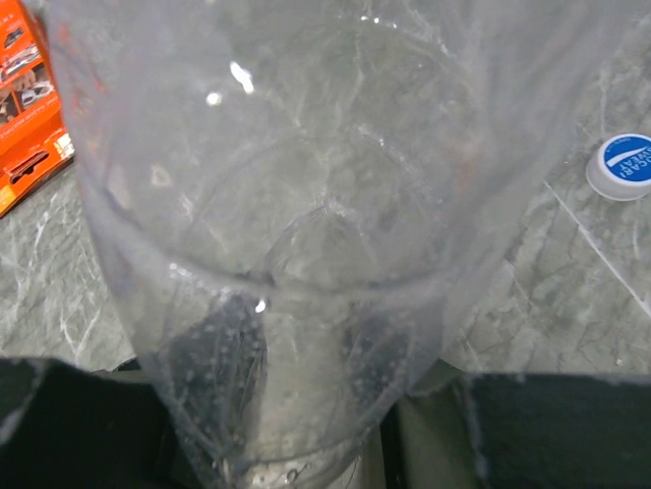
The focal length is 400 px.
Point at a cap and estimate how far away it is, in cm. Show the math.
Position in the image: (617, 172)
Edge pixels: (618, 136), (618, 200)
Apparent size = 200 - 136 = 64 px
True size ≈ 3.1 cm
Depth = focal length * true size / apparent size = 400 * 3.1 / 64 = 19.4 cm
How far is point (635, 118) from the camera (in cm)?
20.8
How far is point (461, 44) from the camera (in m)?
0.263
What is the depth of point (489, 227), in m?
0.247
